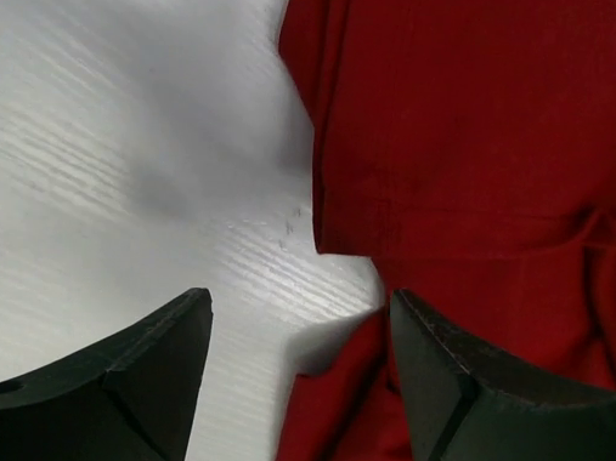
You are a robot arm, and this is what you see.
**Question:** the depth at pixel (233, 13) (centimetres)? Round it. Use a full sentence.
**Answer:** Pixel (233, 13) sits 15 cm from the camera.

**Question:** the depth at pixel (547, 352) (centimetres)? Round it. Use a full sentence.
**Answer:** Pixel (547, 352) sits 23 cm from the camera.

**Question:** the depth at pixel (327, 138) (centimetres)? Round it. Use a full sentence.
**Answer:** Pixel (327, 138) sits 16 cm from the camera.

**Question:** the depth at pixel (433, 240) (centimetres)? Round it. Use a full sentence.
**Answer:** Pixel (433, 240) sits 17 cm from the camera.

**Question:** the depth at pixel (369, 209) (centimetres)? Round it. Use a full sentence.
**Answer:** Pixel (369, 209) sits 17 cm from the camera.

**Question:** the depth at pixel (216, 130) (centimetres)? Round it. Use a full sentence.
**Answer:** Pixel (216, 130) sits 16 cm from the camera.

